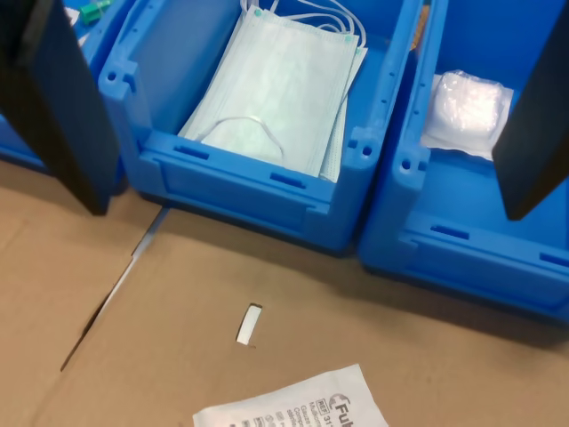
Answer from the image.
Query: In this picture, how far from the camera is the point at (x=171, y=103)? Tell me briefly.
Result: 36.3 cm, roughly.
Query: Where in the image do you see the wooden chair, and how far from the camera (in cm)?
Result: I can't answer that: there isn't a wooden chair in the photo.
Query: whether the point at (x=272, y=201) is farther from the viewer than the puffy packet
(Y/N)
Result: N
